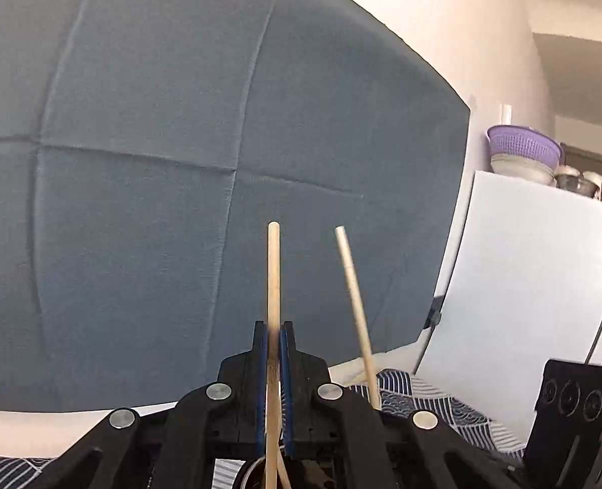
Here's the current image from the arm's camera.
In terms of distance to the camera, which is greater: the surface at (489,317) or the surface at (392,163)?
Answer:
The surface at (489,317)
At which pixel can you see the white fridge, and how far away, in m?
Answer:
(522,279), 0.622 m
